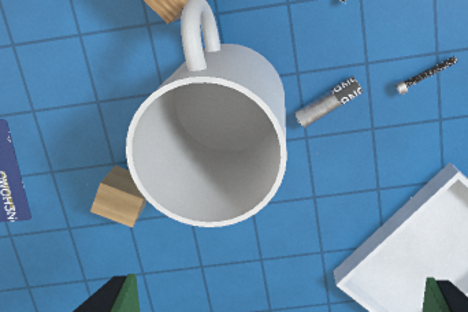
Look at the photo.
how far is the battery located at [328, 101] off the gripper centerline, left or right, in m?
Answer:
right 0.034 m
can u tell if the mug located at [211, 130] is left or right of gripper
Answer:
left
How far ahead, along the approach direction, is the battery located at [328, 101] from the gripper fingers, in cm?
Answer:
approximately 22.8 cm
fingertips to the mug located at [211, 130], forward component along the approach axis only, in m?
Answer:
approximately 0.237 m
